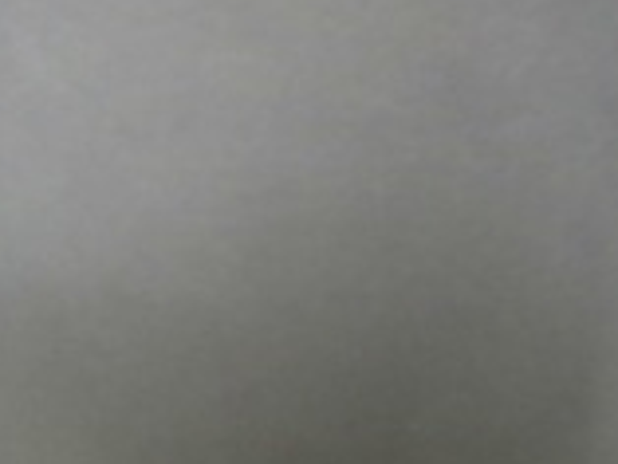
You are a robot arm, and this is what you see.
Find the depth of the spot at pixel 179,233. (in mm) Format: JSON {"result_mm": 49}
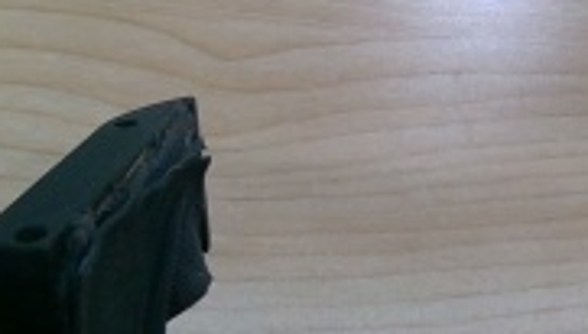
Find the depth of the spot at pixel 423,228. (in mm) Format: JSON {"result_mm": 144}
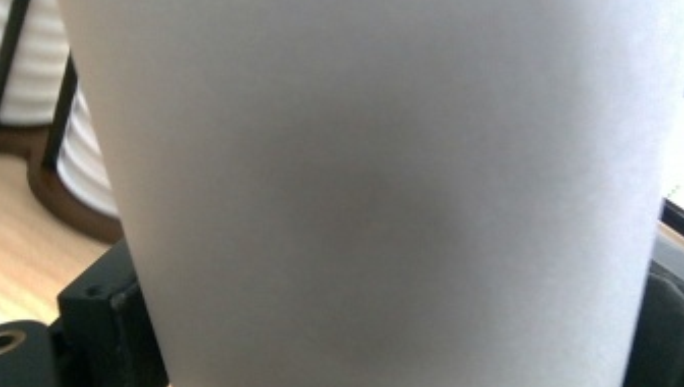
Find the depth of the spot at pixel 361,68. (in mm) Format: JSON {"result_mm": 36}
